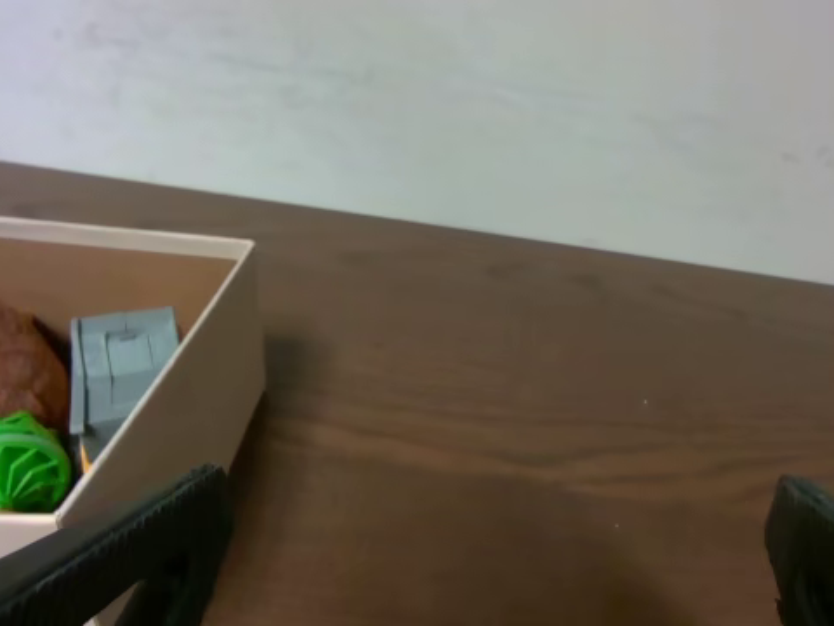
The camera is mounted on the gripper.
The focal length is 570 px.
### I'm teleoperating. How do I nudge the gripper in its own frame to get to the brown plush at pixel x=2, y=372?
Left by 21.5 cm; down by 5.6 cm; forward by 13.9 cm

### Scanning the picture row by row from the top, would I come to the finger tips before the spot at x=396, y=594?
Yes

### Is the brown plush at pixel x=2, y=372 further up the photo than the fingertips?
Yes

